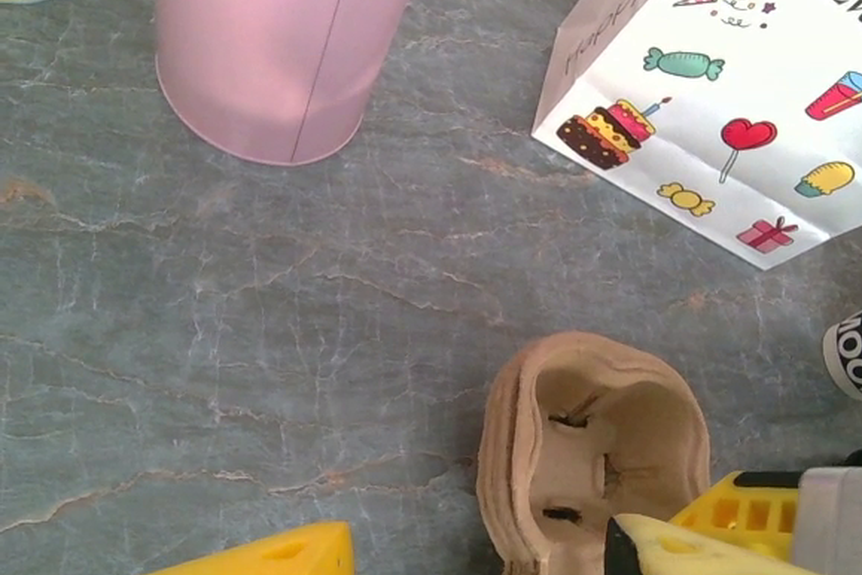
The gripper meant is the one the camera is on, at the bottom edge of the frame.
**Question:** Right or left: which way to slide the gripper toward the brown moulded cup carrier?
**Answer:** Right

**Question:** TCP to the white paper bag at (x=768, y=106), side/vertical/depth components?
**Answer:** Right: 6.2 in, up: 1.7 in, forward: 10.7 in

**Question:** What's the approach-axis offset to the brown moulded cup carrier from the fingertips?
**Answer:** Around 7.1 in

